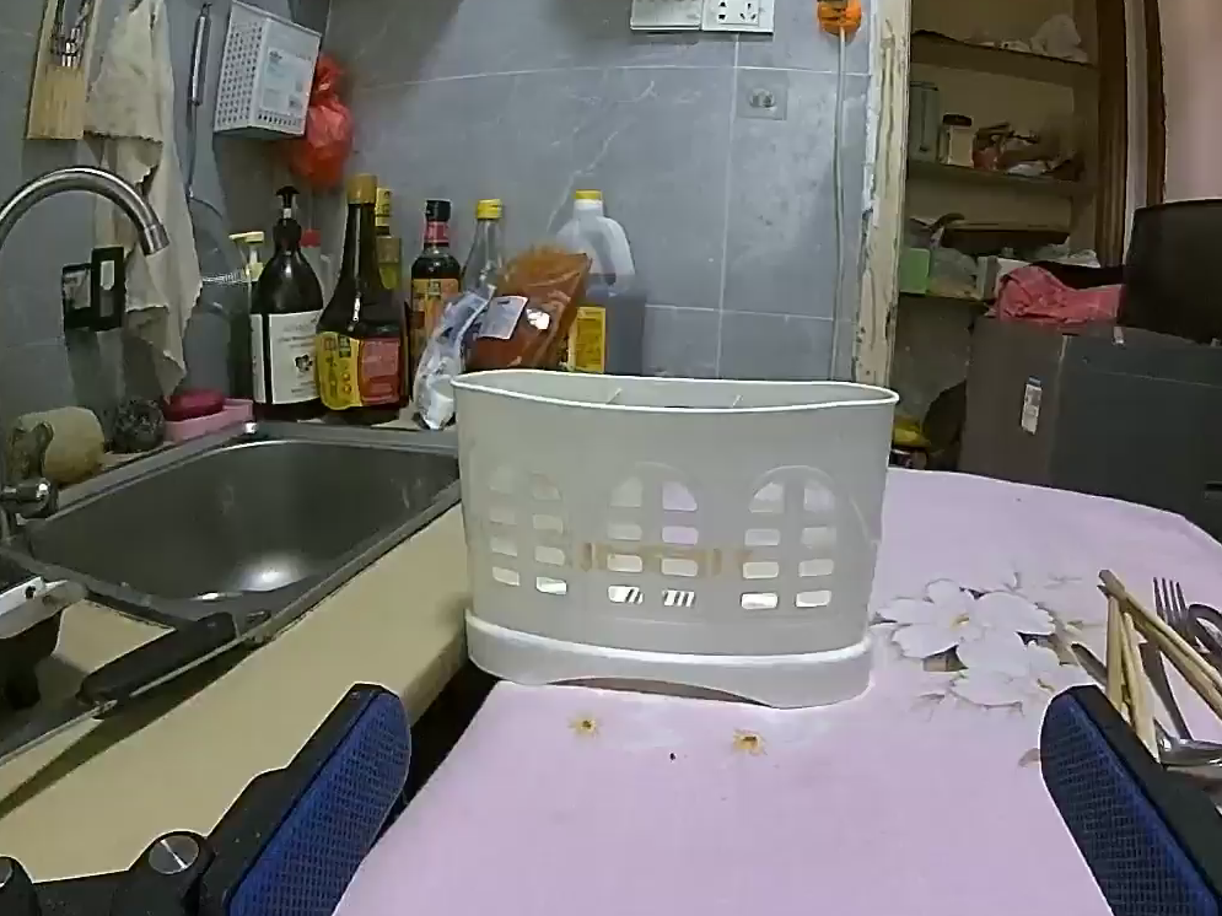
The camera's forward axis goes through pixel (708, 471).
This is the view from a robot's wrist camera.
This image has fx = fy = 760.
Identify the white slotted caddy and give its position relative to the camera as x, y, z in inches, using the axes x right, y up, z backward. -> [-0.7, -1.1, -11.6]
